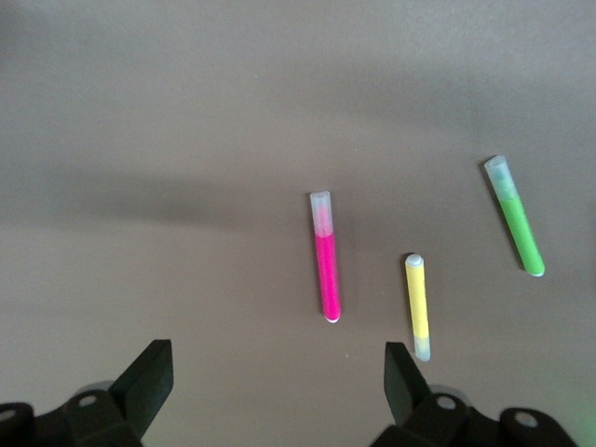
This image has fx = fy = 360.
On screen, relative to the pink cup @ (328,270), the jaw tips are lower.
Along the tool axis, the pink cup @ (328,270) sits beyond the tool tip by 15.1 cm.
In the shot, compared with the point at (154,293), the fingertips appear lower.
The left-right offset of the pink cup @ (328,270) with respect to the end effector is 3.4 cm to the right.
